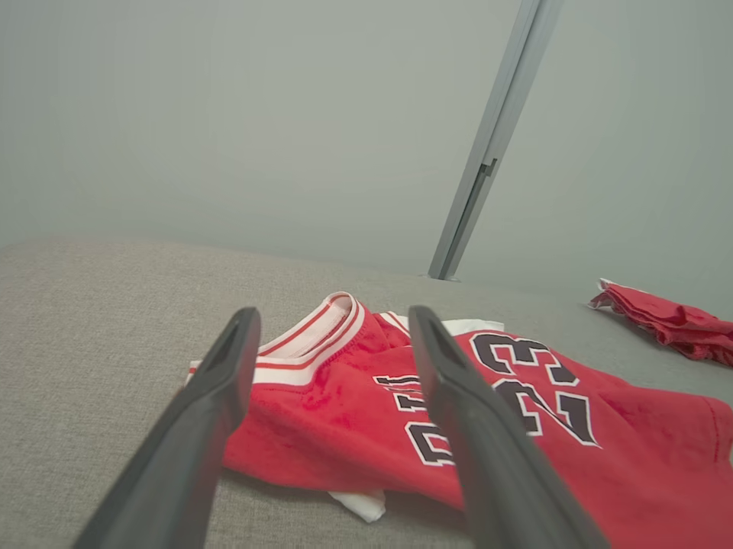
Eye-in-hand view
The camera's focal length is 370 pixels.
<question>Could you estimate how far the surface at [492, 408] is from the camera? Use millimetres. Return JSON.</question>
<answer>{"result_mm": 71}</answer>
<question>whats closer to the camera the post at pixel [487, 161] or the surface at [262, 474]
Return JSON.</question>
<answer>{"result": "surface at [262, 474]"}</answer>
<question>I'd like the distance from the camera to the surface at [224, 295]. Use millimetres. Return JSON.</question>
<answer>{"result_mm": 359}</answer>
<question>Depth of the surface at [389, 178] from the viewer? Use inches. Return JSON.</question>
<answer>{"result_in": 29}</answer>
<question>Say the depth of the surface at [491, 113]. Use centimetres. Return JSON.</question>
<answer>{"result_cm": 71}</answer>
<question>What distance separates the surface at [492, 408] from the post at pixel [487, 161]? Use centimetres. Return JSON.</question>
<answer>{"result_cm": 76}</answer>
